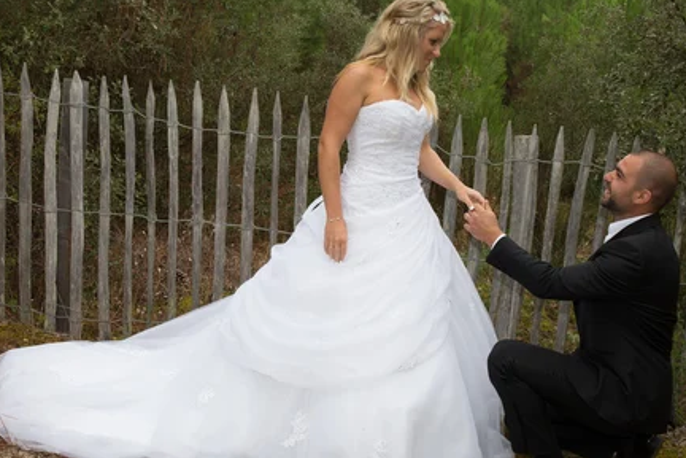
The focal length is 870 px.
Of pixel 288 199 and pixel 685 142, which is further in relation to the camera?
pixel 288 199

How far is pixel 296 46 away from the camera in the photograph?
31.2ft

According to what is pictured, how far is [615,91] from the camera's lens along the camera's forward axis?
5.41 m

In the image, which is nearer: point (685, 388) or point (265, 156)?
point (685, 388)

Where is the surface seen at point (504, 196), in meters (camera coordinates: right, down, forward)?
(0.93, -0.19, 5.02)

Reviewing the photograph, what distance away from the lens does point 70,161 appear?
574 cm

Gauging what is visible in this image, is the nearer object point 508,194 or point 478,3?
point 508,194

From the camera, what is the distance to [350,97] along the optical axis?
3948mm

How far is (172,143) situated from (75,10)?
9.55 feet

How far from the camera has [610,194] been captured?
12.9 feet

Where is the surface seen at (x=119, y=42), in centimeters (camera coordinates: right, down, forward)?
(-196, -164, 774)

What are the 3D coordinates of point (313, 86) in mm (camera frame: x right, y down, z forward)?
(-316, -1531, 9468)

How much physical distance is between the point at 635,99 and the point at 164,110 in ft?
15.7

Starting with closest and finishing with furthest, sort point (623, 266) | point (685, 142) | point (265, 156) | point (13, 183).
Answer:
point (623, 266), point (685, 142), point (13, 183), point (265, 156)

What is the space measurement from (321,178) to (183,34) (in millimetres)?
4733

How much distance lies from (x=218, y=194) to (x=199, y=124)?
17.9 inches

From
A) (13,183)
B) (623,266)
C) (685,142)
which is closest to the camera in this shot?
(623,266)

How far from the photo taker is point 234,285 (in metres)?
8.00

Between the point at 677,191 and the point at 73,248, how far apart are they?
381cm

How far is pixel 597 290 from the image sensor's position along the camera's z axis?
3.75 m

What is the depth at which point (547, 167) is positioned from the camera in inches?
418

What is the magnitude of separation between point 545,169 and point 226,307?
6886 mm

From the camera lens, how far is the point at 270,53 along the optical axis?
893 cm
